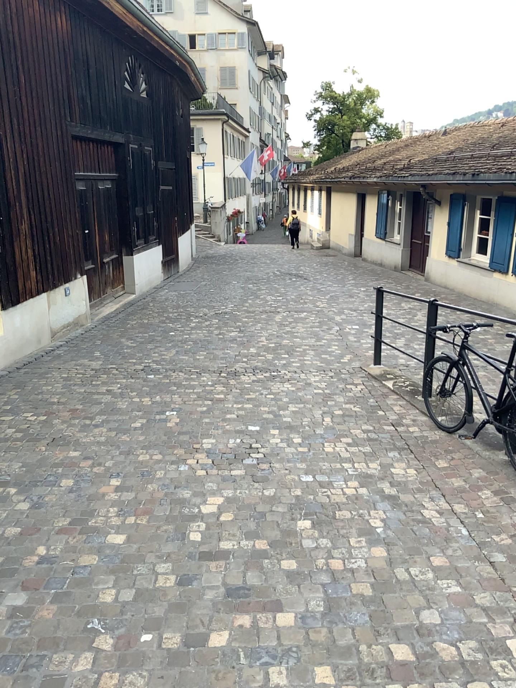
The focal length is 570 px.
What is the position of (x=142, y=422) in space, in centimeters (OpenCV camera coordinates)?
(-98, 73, 491)

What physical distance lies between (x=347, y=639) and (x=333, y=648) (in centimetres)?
8

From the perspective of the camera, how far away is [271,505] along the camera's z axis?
3482 millimetres

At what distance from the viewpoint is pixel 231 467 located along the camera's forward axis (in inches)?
158

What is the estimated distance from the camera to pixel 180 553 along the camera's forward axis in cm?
296

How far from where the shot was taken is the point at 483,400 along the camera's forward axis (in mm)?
4645

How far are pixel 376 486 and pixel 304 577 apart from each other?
1140 mm

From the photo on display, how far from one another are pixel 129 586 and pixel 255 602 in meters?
0.61

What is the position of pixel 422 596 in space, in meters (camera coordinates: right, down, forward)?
(0.75, 1.18, 2.59)

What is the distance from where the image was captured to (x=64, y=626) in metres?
2.41

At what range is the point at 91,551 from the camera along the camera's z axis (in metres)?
2.98

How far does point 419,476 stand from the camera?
3881 mm

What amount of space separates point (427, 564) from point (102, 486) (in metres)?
2.05

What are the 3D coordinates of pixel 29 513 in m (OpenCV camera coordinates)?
(-1.34, 1.04, 3.38)

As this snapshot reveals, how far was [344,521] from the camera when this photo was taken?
329cm

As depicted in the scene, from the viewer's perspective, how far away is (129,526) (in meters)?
3.23
